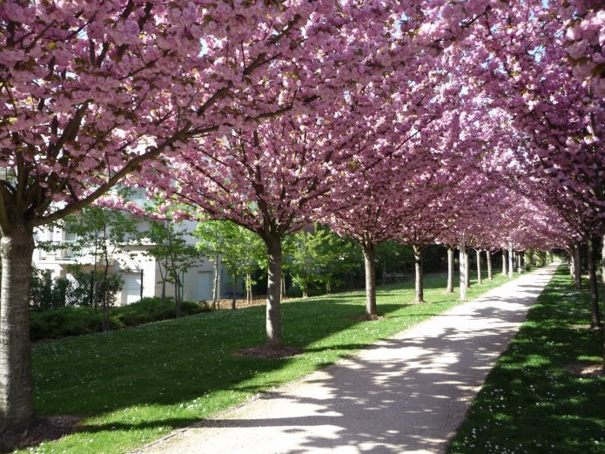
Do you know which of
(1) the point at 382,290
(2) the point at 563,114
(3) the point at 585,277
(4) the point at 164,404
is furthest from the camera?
(3) the point at 585,277

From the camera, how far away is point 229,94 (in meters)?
4.94

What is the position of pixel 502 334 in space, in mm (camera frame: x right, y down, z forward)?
(5276, 2821, 10901)

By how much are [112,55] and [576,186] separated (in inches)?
305

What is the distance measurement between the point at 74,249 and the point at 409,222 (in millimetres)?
11467

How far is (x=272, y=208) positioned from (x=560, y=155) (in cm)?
583

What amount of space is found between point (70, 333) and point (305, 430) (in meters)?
11.1

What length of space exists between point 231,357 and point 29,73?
6.63 m

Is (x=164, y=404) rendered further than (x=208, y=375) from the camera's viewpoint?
No

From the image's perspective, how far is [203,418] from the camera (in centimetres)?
550

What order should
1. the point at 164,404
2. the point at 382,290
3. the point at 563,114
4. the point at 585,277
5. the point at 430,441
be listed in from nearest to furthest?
the point at 430,441
the point at 164,404
the point at 563,114
the point at 382,290
the point at 585,277

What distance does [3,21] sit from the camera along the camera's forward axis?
4573mm

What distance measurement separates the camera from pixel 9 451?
4651mm

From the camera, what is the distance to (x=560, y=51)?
6.73m

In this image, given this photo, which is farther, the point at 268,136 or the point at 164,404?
the point at 268,136

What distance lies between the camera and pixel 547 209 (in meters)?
14.7

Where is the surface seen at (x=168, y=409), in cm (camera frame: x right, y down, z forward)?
(-187, 253, 581)

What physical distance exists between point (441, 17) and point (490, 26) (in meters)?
2.39

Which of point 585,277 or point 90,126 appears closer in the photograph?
point 90,126

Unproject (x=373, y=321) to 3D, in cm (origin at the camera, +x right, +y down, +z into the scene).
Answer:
(224, 301, 1316)

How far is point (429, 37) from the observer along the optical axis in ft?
15.1

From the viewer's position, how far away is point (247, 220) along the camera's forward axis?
30.5 feet

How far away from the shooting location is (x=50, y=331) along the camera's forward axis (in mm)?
12864
